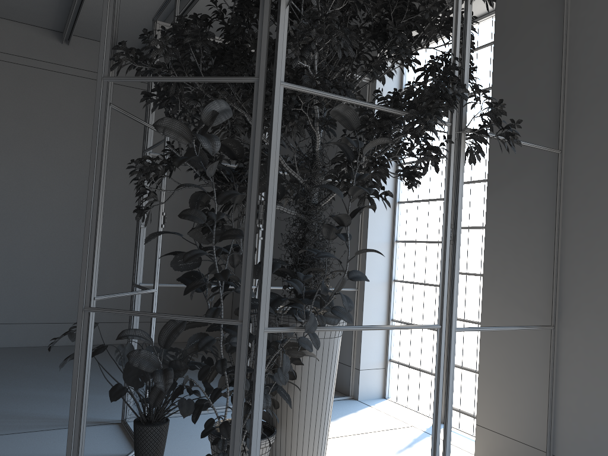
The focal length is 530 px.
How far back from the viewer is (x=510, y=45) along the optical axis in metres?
3.86

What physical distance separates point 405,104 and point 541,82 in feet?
3.08

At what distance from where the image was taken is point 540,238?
11.6 ft

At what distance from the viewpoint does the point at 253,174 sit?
2.35m

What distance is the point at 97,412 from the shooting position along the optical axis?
14.9 feet

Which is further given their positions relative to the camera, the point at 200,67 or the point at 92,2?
the point at 92,2

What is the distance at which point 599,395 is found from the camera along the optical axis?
10.2 feet

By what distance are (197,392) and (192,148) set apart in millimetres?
1734

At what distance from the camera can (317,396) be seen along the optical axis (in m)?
3.34

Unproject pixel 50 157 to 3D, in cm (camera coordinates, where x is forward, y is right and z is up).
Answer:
(722, -347, 97)

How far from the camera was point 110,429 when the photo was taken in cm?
416

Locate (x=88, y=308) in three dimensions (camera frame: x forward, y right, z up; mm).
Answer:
(2459, -1008, -376)

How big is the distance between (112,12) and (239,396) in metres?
1.90

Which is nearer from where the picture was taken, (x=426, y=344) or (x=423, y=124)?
(x=423, y=124)

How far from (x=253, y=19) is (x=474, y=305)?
3051 mm

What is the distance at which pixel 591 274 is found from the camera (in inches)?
126

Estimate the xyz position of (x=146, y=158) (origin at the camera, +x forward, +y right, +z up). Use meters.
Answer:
(3.17, -0.95, 0.42)

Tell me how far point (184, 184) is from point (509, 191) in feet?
8.05

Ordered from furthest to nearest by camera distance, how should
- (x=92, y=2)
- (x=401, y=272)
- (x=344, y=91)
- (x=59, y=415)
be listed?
(x=92, y=2), (x=401, y=272), (x=59, y=415), (x=344, y=91)

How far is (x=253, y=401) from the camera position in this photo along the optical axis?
2.31m

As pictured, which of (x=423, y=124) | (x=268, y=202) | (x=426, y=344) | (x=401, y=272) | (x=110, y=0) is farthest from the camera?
(x=401, y=272)

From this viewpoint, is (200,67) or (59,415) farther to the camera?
(59,415)

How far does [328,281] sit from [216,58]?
156 centimetres
